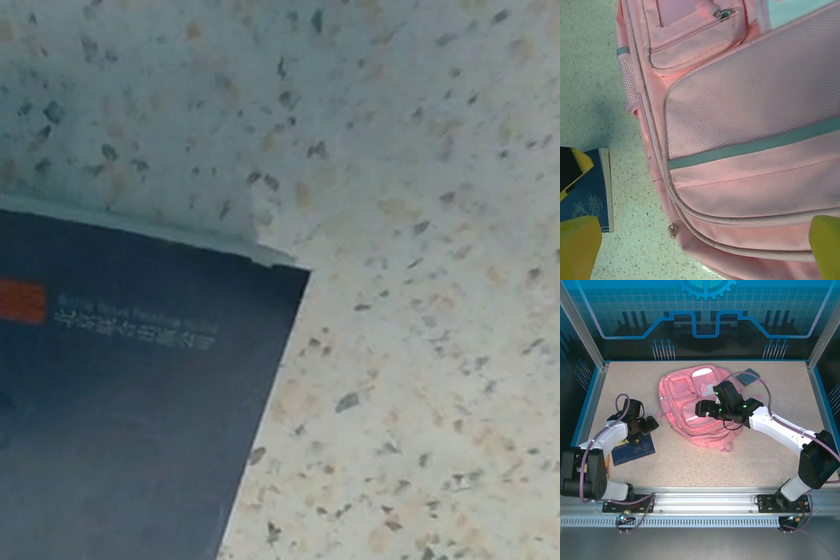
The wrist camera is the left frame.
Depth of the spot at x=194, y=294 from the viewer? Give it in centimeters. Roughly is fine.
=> Around 11 centimeters.
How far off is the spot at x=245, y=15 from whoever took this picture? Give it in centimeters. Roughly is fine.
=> Around 12 centimeters.
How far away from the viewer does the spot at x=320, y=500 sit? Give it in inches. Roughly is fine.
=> Around 6 inches.
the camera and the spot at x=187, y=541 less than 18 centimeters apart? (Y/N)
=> Y.
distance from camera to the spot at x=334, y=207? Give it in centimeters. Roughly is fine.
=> Around 13 centimeters.
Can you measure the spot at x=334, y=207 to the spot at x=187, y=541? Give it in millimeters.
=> Around 59 millimeters.
